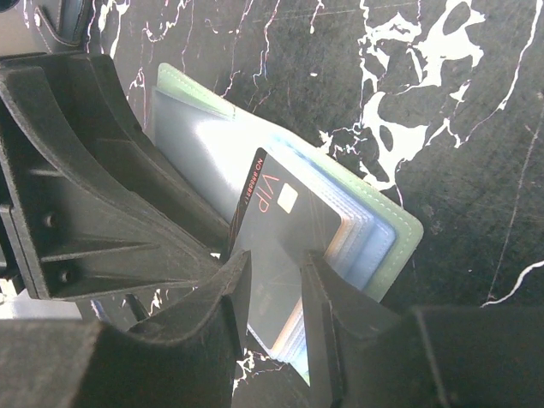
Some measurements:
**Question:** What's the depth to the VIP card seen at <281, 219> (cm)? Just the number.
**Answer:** 16.5

